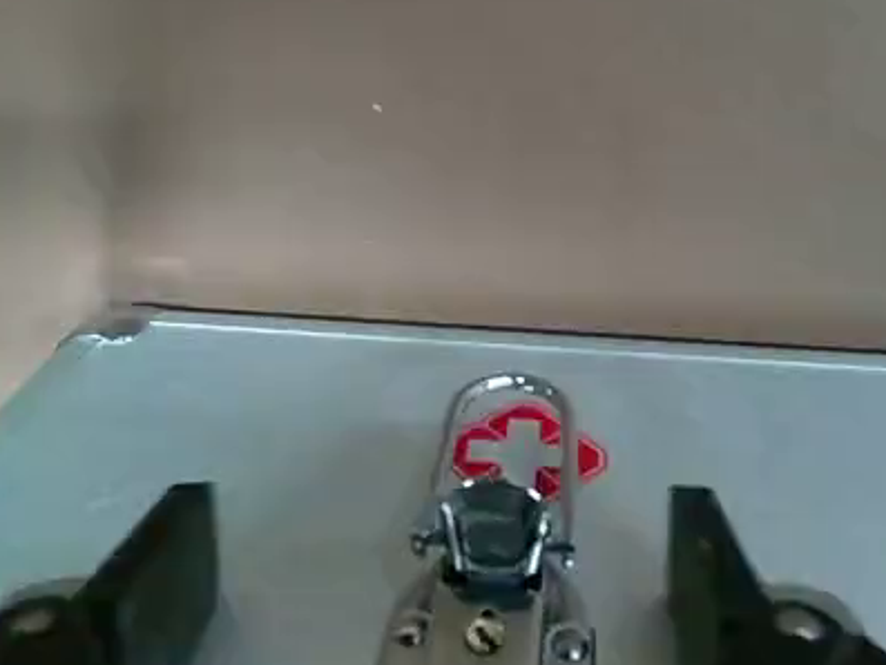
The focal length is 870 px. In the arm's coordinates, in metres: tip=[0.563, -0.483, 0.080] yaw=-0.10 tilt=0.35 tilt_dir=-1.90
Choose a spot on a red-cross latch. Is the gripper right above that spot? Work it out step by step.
Red-cross latch: pixel (501, 514)
Where the gripper would land: (446, 509)
Error right in the picture ≈ 0.011 m
Error up in the picture ≈ 0.013 m
Picture right, in the arm's axes = (cos(yaw), sin(yaw)) = (cos(-0.10), sin(-0.10)) = (0.995, -0.100)
Picture up, in the arm's axes = (-sin(yaw), cos(yaw)) = (0.100, 0.995)
Move = error right × picture right + error up × picture up = 0.011 × (0.995, -0.100) + 0.013 × (0.100, 0.995) = (0.012, 0.012) m
Goal = tip + move = (0.563, -0.483) + (0.012, 0.012) = (0.575, -0.471) m
Length of the move = √(0.012² + 0.012²) = 0.017 m
Lined up (within 0.02 m)? 0.017 < 0.02, so yes
